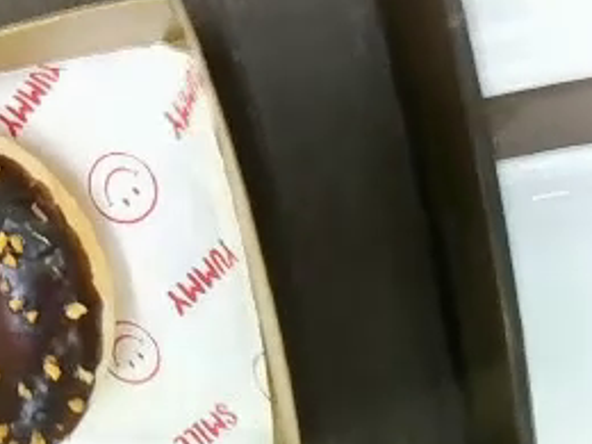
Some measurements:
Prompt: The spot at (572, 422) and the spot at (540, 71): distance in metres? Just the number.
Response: 0.190

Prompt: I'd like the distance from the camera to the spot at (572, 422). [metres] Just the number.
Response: 0.419

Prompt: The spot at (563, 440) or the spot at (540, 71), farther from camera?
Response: spot at (563, 440)

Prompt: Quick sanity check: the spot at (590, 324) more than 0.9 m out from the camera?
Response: no

